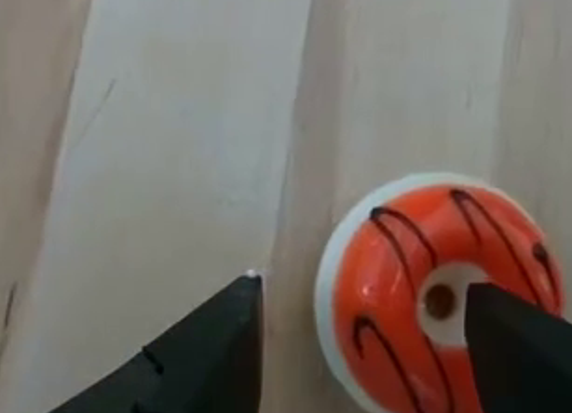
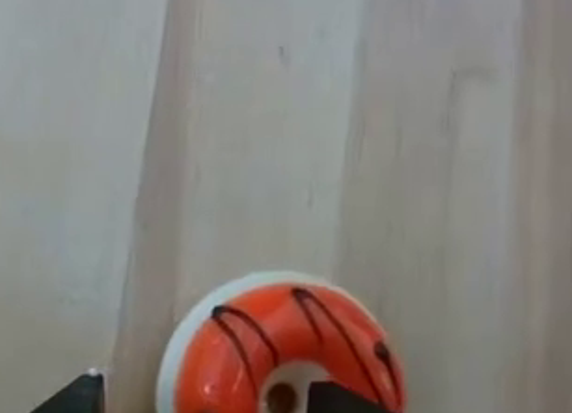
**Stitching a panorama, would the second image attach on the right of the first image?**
yes

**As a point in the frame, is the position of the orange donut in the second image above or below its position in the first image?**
below

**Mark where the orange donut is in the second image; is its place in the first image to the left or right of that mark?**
right

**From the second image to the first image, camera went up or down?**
down

